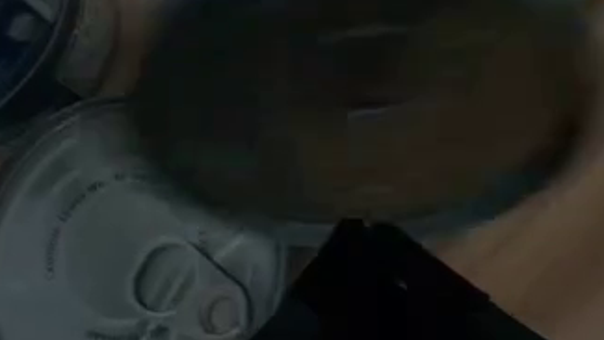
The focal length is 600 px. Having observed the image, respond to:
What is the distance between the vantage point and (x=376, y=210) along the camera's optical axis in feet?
0.48

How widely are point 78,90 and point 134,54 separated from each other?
2.2 cm

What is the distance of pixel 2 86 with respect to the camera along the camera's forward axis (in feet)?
0.52

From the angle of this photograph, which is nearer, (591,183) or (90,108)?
(90,108)

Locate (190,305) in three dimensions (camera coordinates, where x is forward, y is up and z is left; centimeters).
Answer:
(17.0, -3.8, 3.1)

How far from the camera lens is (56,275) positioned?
7.09 inches

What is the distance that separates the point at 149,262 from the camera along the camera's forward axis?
17.4cm

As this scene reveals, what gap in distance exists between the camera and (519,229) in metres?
0.30

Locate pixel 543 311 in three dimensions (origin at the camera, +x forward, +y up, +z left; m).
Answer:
(0.296, -0.070, -0.120)

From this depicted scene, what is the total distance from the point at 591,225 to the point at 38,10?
267mm

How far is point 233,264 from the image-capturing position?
0.557ft

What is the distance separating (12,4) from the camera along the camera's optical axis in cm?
14.6

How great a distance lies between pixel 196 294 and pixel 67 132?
2.48 inches

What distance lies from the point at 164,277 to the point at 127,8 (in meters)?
0.09

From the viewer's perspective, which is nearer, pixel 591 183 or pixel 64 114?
pixel 64 114

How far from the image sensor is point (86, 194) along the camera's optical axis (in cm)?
18.1

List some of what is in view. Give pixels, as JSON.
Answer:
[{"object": "silver can", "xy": [355, 54]}]
